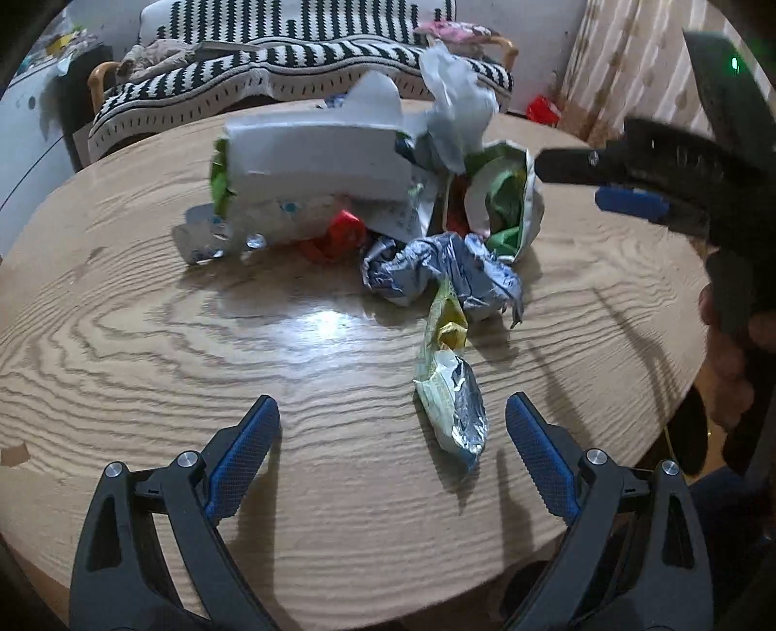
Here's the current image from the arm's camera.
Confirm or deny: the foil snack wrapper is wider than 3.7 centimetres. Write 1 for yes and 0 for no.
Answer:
0
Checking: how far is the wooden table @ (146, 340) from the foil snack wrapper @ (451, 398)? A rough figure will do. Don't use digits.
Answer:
sixteen centimetres
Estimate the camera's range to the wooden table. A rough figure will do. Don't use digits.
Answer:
thirteen centimetres
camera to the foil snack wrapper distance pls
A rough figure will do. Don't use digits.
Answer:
eleven centimetres
